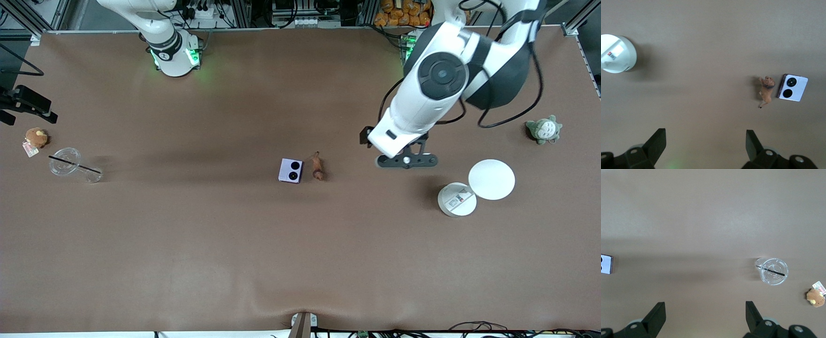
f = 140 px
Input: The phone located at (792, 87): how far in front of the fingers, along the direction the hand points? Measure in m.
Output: 0.285 m
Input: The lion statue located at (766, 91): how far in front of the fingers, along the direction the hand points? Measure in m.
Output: 0.249 m
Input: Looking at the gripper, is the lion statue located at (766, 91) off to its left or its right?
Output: right
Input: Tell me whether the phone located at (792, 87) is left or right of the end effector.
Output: right
